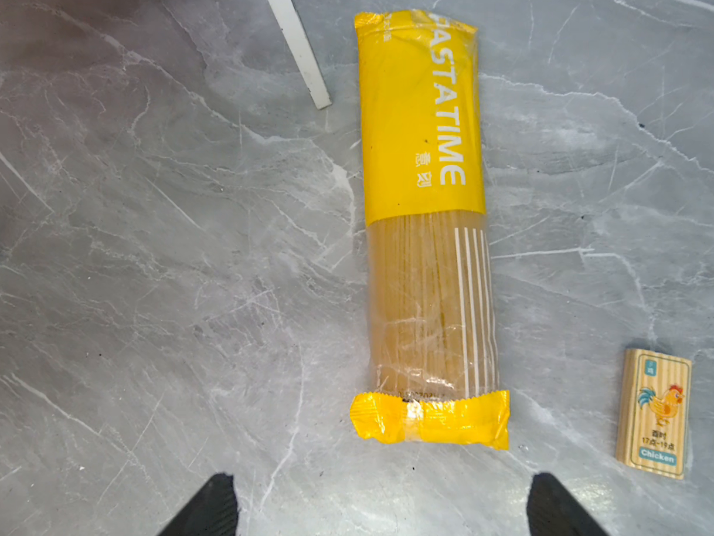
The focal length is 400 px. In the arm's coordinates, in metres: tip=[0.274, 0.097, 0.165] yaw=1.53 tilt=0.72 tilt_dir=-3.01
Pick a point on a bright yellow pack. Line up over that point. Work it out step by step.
Bright yellow pack: pixel (424, 220)
Spot straight below the gripper: (417, 425)
Error right in the image ≈ 0.007 m
Error up in the image ≈ 0.108 m
Image right, in the arm's axes = (cos(yaw), sin(yaw)) = (cos(1.53), sin(1.53)) = (0.041, 0.999)
Image up, in the arm's axes = (-sin(yaw), cos(yaw)) = (-0.999, 0.041)
Move = error right · image right + error up · image up = 0.007 · (0.041, 0.999) + 0.108 · (-0.999, 0.041) = (-0.108, 0.011) m
New position = tip + move = (0.274, 0.097) + (-0.108, 0.011) = (0.166, 0.108) m
Distance to move = √((-0.108)² + 0.011²) = 0.109 m
Lined up already (within 0.02 m)? 0.109 ≥ 0.02, so no
